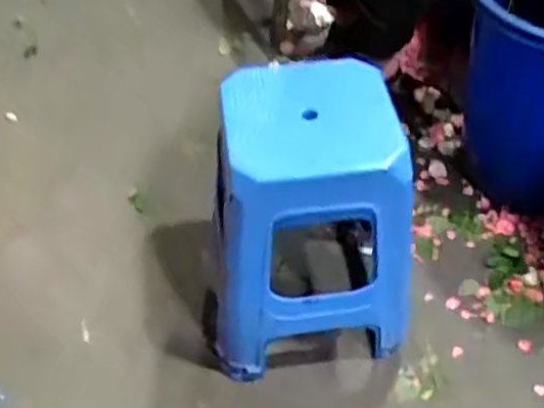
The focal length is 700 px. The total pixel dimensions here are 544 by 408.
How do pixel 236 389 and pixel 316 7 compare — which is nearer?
pixel 236 389

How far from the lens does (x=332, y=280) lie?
1885 mm

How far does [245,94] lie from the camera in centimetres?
126.3

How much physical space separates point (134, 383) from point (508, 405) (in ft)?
2.42

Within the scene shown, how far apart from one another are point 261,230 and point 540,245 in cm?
88.5

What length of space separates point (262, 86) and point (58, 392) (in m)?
0.65

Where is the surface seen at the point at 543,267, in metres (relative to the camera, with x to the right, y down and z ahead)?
(0.649, 0.152, 1.676)

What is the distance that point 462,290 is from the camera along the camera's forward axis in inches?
64.11

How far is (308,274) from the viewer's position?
188.7 cm

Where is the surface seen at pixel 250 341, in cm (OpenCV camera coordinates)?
(-4.3, 26.7, 138.4)

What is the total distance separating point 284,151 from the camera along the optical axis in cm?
127.4

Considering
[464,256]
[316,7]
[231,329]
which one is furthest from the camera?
[316,7]

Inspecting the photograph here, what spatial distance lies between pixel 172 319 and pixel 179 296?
5.9 cm

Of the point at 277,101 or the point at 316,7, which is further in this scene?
the point at 316,7

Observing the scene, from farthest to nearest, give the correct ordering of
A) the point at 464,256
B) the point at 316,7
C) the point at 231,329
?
1. the point at 316,7
2. the point at 464,256
3. the point at 231,329

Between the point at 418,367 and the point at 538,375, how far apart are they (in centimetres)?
24.9

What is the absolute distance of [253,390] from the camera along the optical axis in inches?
56.50

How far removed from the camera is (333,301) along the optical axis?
130.6 cm

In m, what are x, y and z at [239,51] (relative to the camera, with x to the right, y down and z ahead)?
(-0.111, -0.524, 2.417)

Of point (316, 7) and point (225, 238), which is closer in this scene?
point (225, 238)

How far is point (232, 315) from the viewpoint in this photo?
1.36 metres

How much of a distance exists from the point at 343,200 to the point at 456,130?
102.7cm

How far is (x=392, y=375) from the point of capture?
1.52 meters
